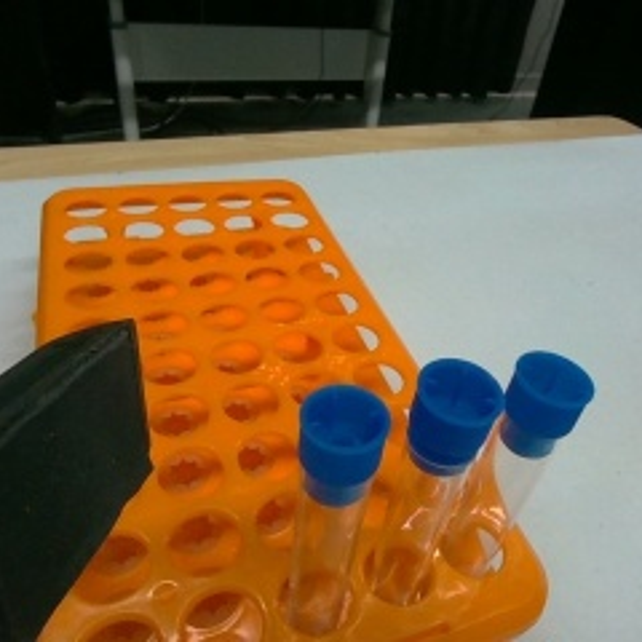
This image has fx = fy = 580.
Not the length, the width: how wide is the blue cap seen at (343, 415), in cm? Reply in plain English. Width-wise, the blue cap seen at (343, 415) comes in at 1.4 centimeters.
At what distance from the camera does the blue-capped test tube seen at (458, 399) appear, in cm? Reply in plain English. In camera coordinates, the blue-capped test tube seen at (458, 399) has a depth of 11.0 centimeters.
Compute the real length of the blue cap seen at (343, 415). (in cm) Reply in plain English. In the real world, the longest dimension of the blue cap seen at (343, 415) is about 2.2 centimeters.
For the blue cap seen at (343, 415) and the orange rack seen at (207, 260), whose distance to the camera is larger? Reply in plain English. From the camera's viewpoint, the farther of the blue cap seen at (343, 415) and the orange rack seen at (207, 260) is the orange rack.
